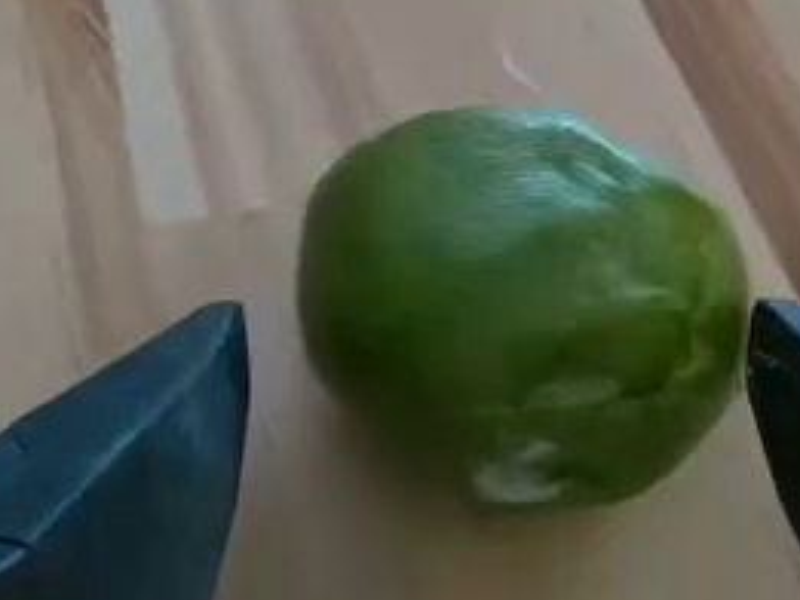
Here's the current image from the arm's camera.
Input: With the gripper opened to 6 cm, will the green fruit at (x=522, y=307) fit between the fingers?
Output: yes
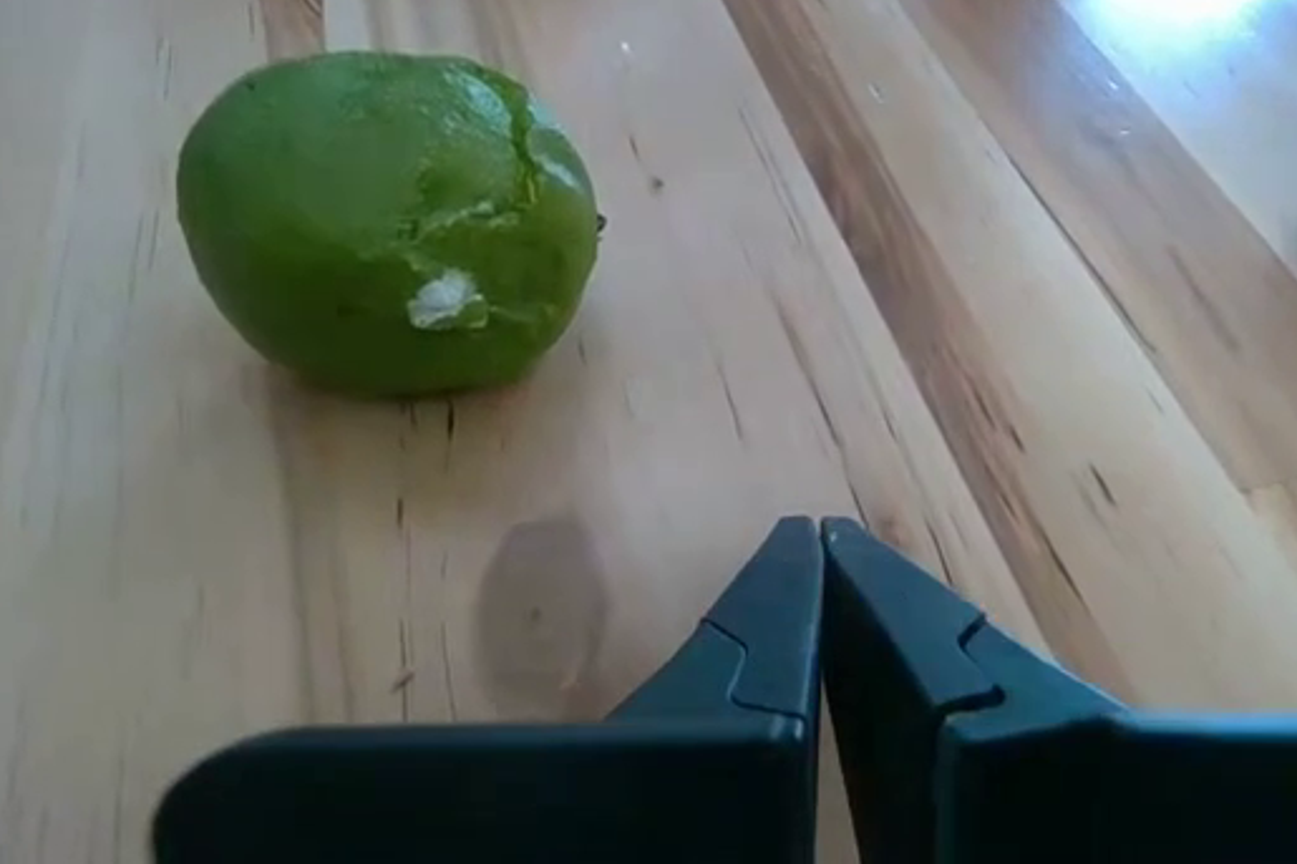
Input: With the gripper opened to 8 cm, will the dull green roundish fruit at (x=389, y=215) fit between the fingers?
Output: yes
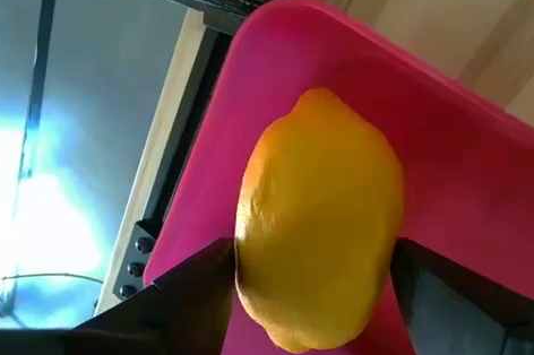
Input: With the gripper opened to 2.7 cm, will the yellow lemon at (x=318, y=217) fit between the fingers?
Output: no
